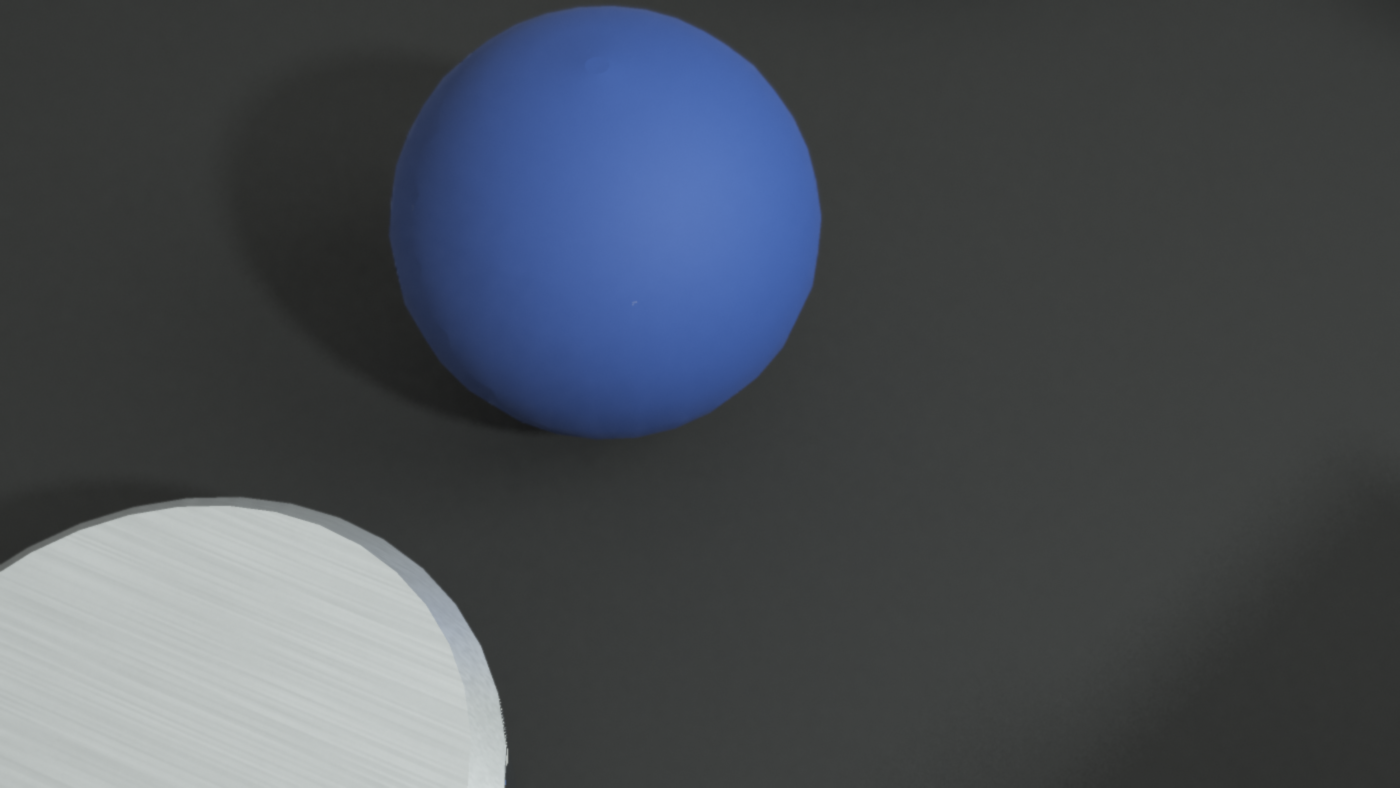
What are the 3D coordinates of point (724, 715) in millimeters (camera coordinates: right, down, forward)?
(4, 48, 257)

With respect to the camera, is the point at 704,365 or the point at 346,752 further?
the point at 704,365

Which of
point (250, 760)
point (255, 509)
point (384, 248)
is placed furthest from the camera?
point (384, 248)

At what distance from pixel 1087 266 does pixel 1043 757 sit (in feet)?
0.32

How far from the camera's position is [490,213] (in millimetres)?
240

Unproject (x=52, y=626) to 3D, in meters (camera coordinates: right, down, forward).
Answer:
(-0.085, 0.030, 0.226)

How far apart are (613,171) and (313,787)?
0.295 feet

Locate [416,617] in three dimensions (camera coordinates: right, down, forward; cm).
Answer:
(-3.7, 2.9, 22.7)

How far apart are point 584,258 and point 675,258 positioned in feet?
0.04

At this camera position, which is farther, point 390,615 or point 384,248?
point 384,248

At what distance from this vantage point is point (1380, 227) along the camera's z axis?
1.035ft

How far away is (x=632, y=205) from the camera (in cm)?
23.7

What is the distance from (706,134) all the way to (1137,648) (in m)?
0.10

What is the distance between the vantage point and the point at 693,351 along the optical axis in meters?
0.25

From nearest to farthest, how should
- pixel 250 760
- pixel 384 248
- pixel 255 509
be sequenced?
pixel 250 760 → pixel 255 509 → pixel 384 248

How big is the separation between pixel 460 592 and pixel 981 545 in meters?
0.08

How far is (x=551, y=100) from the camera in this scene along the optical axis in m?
0.24

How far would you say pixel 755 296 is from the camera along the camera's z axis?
24.9cm

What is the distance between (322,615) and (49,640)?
0.04m

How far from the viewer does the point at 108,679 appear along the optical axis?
221 millimetres

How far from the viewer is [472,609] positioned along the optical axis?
268 millimetres

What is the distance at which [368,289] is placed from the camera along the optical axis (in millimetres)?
306

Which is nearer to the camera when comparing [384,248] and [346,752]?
[346,752]
